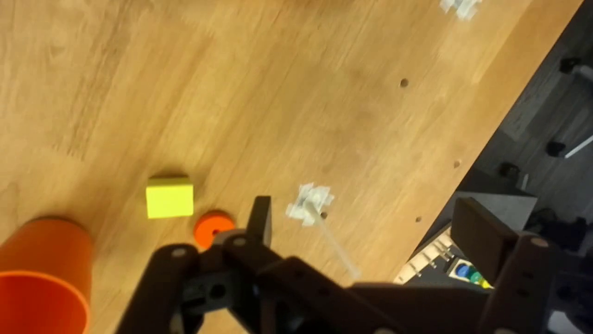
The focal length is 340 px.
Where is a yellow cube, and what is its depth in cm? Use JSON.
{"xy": [169, 191], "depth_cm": 26.5}
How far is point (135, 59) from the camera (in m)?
0.248
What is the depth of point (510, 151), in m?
1.501
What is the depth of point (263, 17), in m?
0.268
